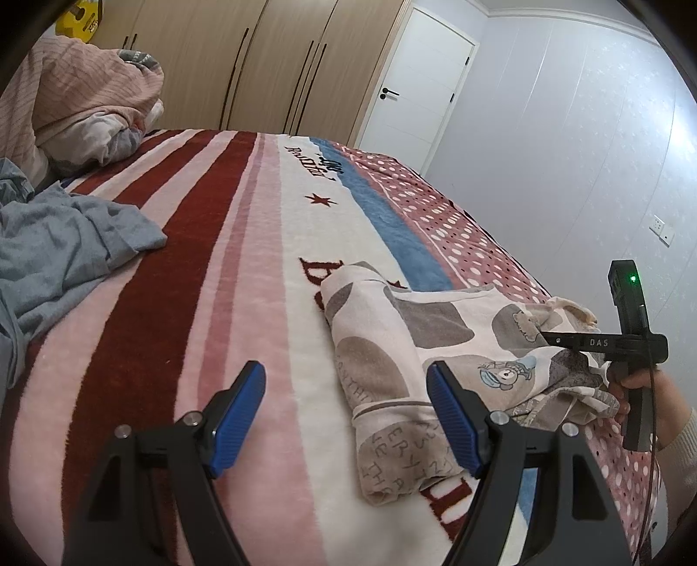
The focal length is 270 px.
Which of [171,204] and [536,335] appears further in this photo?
[171,204]

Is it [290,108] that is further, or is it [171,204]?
[290,108]

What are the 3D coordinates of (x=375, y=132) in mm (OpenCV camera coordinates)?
(261, -1481, 2123)

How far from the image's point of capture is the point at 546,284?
138.5cm

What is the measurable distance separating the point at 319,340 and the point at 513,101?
7.962ft

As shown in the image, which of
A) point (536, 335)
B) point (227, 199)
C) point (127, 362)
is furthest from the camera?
point (227, 199)

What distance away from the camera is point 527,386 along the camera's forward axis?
164mm

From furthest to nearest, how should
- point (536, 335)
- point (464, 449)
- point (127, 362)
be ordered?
point (536, 335) → point (127, 362) → point (464, 449)

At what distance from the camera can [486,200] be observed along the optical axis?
1.84 m

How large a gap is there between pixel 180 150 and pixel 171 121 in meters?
1.15

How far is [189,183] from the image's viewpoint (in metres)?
0.36

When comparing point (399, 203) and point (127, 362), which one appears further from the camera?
point (399, 203)

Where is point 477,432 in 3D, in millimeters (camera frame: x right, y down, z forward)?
(40, 43, 67)

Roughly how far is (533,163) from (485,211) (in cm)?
58.9

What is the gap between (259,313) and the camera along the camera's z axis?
7.86 inches

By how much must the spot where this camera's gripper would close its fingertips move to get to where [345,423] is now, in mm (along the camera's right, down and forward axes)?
(-1, 46, 21)

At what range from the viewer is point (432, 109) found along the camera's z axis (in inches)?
80.55

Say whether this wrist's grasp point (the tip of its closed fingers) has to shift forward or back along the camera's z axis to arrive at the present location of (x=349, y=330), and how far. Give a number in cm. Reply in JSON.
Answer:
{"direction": "forward", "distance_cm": 4.2}

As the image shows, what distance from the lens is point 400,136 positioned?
7.232ft

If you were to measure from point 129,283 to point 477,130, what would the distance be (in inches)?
101.12

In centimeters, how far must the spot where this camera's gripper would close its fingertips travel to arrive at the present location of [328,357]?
6.1

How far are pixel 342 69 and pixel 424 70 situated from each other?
109.5 centimetres

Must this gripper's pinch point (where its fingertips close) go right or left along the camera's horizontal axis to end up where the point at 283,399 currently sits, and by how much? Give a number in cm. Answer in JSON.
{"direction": "left", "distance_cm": 3.9}

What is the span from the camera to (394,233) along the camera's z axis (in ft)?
1.31

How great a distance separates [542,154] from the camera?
4.269ft

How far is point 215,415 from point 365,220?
37.5 cm

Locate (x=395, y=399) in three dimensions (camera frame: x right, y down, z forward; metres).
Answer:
(0.027, 0.059, 0.139)
